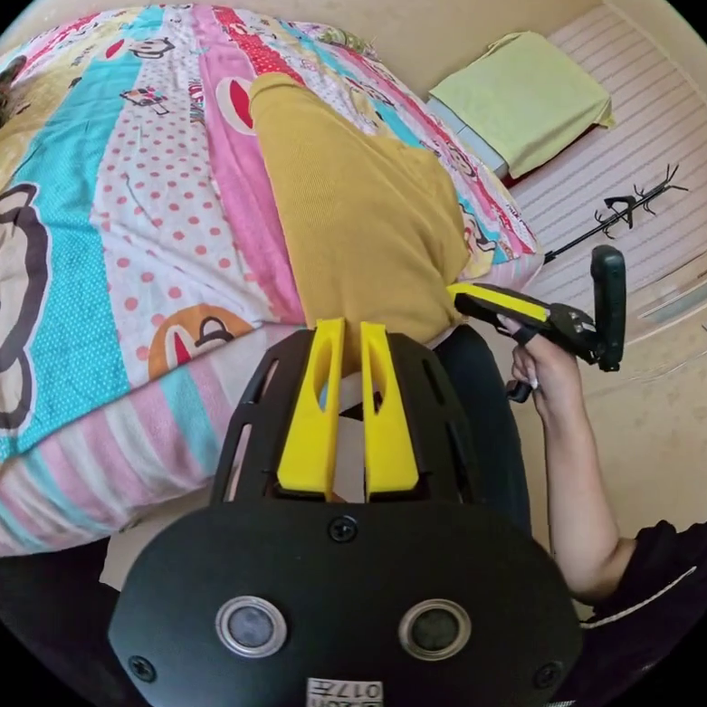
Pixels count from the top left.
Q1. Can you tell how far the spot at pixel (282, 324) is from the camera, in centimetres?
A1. 18.3 cm

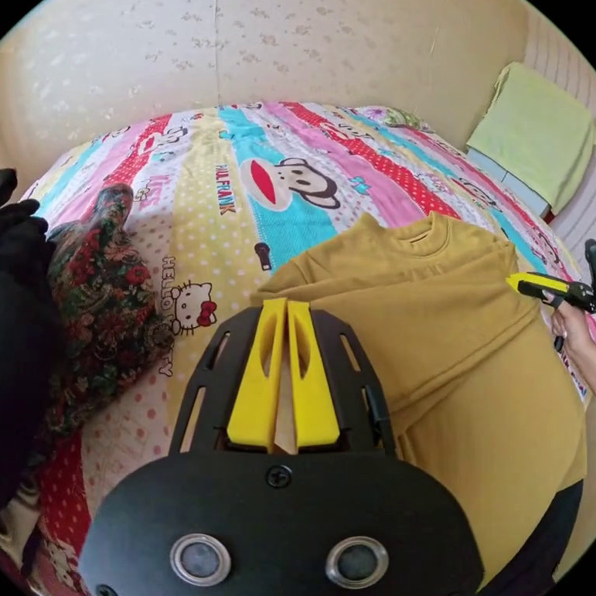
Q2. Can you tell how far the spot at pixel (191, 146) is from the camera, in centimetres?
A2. 49.1 cm

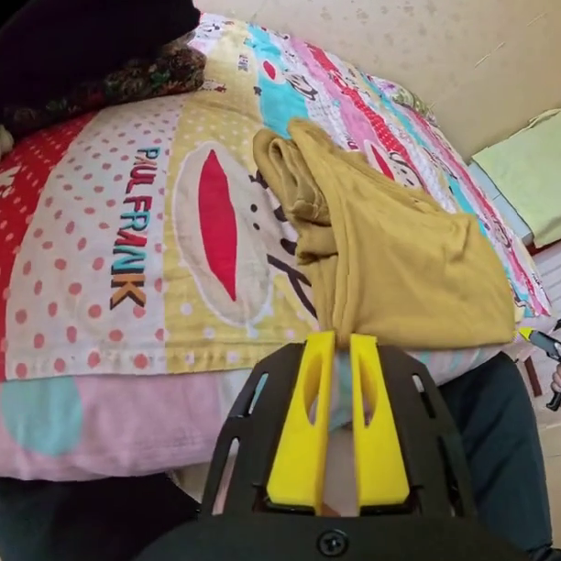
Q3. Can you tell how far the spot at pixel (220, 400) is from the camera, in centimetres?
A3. 17.2 cm

